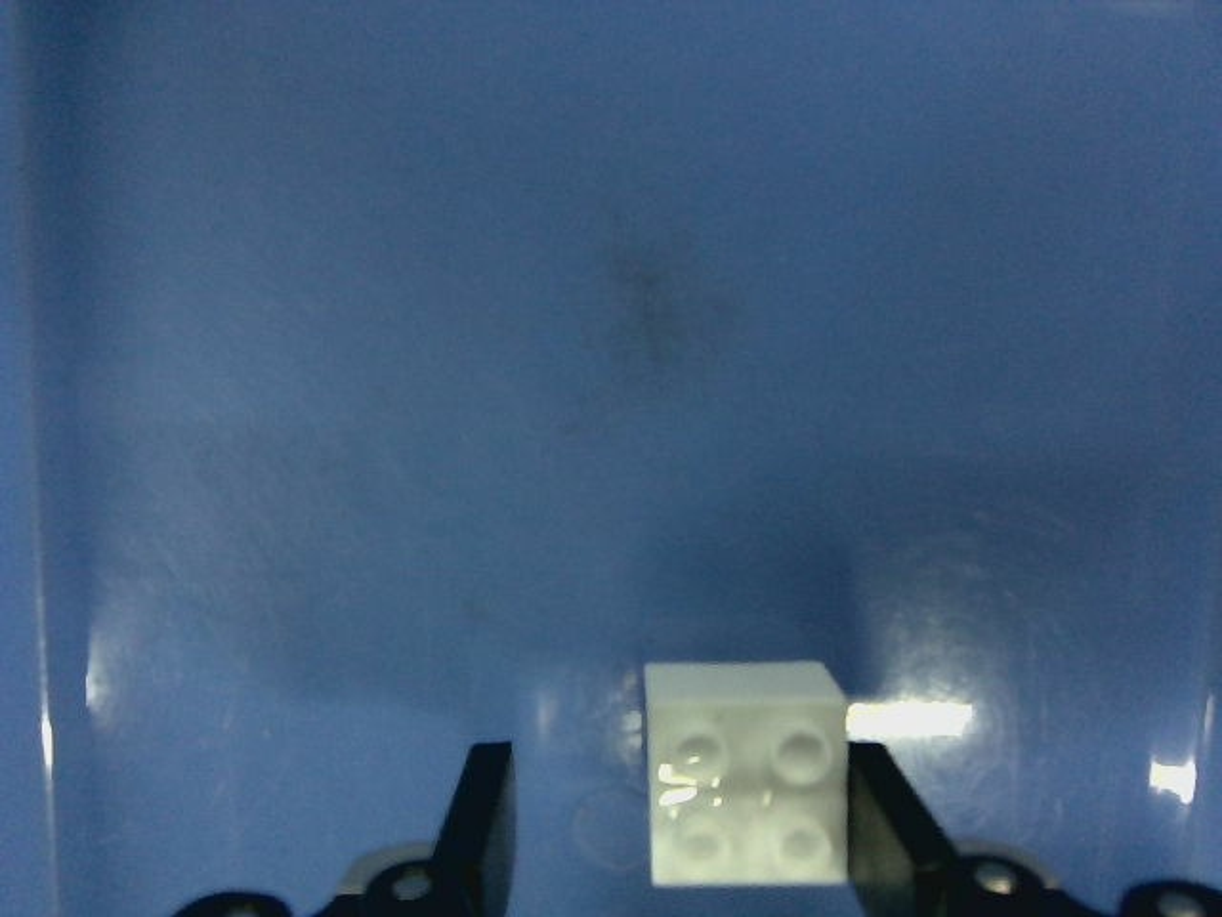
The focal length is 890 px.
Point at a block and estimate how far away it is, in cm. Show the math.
Pixel: (749, 746)
Edges: (650, 774), (847, 772)
Apparent span = √((847 - 650)² + (774 - 772)²) = 197 px
Actual span ≈ 3.3 cm
Distance from the camera = focal length · actual span / apparent span = 890 · 3.3 / 197 = 14.9 cm
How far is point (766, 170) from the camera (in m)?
0.157
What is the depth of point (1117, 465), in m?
0.162
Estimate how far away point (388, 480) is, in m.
0.164
